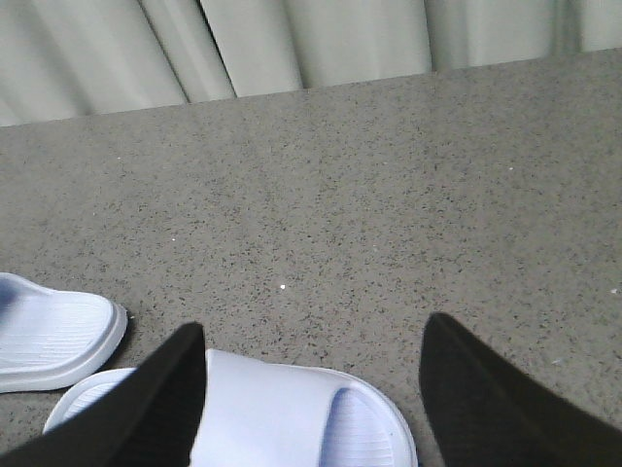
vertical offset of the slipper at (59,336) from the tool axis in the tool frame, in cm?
The gripper should go 15.0 cm down.

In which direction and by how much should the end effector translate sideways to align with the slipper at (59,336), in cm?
About 20.3 cm to the left.

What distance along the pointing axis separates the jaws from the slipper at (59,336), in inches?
About 9.2 in along the axis.

